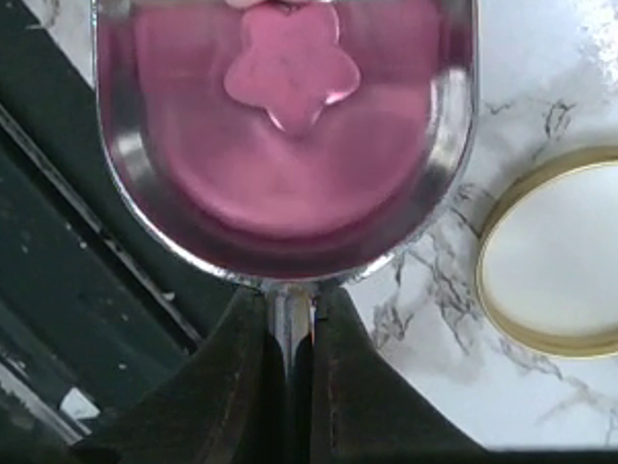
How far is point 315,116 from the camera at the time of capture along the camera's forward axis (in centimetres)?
11.4

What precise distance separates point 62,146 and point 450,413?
0.19 m

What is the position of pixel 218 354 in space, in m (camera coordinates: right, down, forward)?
(-0.012, 0.016, 0.106)

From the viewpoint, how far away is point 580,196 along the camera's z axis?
10.81 inches

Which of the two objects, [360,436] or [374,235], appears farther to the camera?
[374,235]

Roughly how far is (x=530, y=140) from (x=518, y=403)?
0.12 metres

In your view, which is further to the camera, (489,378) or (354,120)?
(489,378)

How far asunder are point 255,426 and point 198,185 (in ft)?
0.13

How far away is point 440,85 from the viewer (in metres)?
0.12

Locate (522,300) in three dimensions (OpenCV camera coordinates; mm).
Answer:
(79, 25, 298)

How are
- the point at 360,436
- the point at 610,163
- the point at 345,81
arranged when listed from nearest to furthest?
1. the point at 360,436
2. the point at 345,81
3. the point at 610,163

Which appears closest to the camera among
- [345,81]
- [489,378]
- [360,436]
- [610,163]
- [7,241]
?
[360,436]

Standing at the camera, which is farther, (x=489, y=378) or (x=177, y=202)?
(x=489, y=378)

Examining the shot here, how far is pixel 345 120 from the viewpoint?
0.11 m

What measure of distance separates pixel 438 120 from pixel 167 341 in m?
0.22

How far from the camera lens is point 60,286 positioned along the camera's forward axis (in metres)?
0.30

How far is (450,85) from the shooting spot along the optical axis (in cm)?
11.6

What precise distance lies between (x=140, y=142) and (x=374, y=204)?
1.36 inches

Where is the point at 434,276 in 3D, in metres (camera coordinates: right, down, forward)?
(0.046, 0.016, 0.294)

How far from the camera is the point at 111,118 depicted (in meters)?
0.12

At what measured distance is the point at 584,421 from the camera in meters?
0.34

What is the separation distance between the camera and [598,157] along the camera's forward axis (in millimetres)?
265
